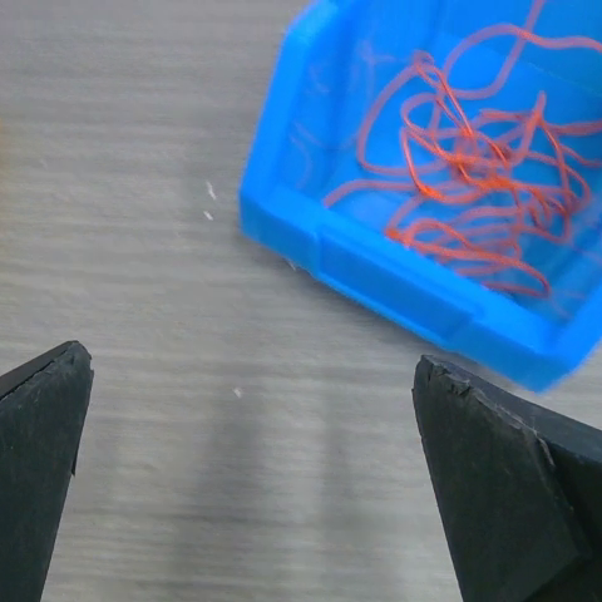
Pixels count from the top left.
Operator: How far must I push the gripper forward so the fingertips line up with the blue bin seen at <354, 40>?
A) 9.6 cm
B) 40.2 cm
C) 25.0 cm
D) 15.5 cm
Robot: D
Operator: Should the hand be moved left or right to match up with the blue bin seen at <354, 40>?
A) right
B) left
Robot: A
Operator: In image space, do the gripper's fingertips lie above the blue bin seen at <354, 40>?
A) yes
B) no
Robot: B
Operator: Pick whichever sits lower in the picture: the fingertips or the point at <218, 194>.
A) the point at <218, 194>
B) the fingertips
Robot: B
